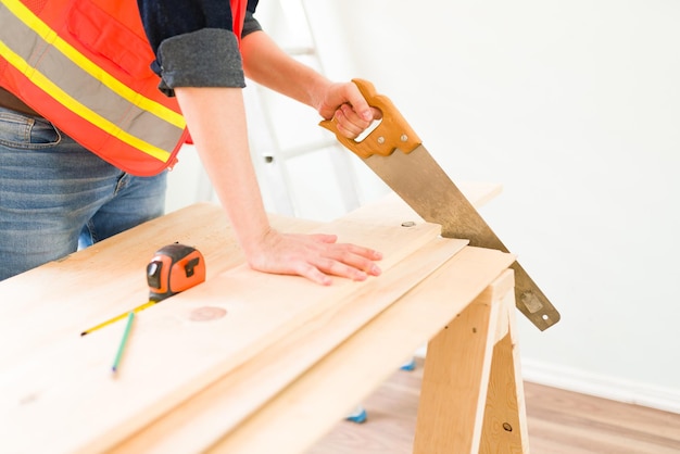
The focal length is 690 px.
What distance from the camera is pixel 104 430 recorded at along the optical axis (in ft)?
2.23

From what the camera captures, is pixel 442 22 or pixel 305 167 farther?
pixel 305 167

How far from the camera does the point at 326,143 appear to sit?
2.44 m

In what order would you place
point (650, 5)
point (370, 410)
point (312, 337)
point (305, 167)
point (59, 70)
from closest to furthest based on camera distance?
point (312, 337), point (59, 70), point (650, 5), point (370, 410), point (305, 167)

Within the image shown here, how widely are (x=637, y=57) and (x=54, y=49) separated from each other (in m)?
1.58

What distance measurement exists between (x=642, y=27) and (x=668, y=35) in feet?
0.24

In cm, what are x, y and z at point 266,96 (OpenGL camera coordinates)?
(-28, 50, -265)

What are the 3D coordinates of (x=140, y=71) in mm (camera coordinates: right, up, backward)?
(-348, 272, -1200)

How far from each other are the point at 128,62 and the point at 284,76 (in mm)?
329

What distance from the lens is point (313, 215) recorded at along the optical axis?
2.75 metres

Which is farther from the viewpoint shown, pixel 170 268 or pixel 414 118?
pixel 414 118

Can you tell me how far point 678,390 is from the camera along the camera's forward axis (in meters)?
2.16

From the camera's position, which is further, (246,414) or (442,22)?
(442,22)

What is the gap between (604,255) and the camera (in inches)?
86.0

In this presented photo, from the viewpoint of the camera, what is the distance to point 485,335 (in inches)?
43.7

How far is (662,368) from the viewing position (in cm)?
218

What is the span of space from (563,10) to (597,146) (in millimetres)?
421

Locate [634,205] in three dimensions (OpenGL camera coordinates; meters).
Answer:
(0.90, 0.06, -2.10)

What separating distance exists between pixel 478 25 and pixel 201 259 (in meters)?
1.47

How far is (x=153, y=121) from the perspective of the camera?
1.28 metres

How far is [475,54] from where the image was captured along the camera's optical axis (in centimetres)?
222

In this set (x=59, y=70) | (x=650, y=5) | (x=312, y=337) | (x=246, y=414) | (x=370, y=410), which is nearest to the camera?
(x=246, y=414)

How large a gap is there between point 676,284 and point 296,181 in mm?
1404
